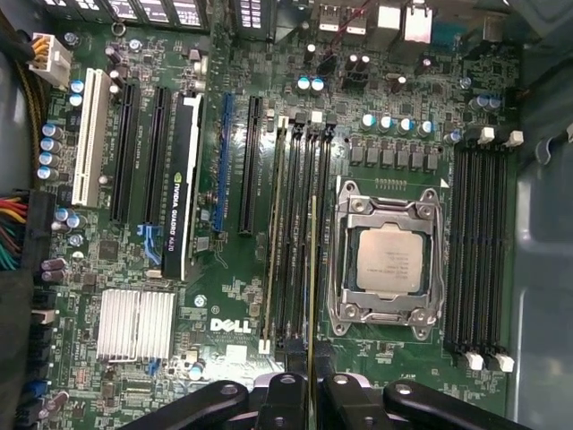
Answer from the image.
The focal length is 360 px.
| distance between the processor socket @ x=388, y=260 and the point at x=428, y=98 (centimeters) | 11.8 |
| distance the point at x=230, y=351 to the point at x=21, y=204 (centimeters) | 15.3 |
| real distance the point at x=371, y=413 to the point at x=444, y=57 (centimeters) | 24.8 |
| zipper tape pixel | Zipper tape not visible |
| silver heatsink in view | Yes |
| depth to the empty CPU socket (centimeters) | Can't see any empty CPU socket |
